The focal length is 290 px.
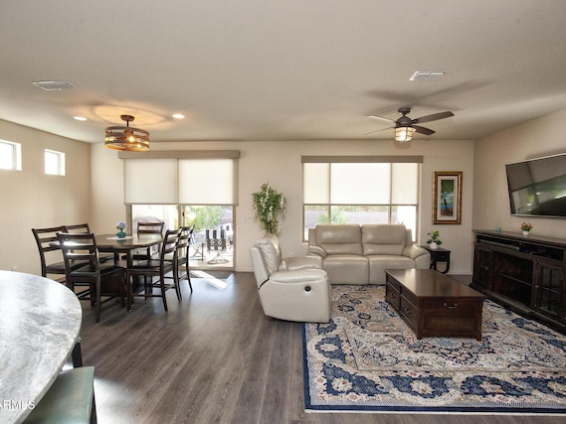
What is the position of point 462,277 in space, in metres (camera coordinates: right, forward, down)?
(3.36, 5.44, 1.23)

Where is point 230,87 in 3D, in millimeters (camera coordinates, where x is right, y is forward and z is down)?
(-578, 3159, -1360)

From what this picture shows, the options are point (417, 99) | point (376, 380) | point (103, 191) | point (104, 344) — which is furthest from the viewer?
point (103, 191)

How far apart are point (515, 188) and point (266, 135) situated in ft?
13.2

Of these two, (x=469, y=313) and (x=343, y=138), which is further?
(x=343, y=138)

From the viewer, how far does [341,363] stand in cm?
247

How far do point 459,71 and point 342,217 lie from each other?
11.4 feet

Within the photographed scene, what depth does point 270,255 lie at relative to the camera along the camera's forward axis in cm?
337

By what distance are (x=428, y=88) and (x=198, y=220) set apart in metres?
4.61

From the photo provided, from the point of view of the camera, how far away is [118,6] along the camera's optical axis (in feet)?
6.11

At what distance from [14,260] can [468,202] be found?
26.3ft

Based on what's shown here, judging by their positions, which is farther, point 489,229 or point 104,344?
point 489,229

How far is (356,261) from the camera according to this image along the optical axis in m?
4.80

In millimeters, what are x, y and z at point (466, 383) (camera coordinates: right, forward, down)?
(1389, 2203, 1306)

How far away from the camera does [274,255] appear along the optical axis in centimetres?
342

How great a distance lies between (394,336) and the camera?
117 inches

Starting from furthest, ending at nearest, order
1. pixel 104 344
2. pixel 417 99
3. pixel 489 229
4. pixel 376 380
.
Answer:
pixel 489 229, pixel 417 99, pixel 104 344, pixel 376 380

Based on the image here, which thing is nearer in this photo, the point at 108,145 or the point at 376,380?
the point at 376,380

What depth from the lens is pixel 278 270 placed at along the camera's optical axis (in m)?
3.43

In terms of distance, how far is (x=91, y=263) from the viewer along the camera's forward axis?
148 inches

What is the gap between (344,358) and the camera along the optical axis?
2548 millimetres

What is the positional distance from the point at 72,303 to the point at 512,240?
476cm

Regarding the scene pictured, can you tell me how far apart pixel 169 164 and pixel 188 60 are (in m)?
3.70
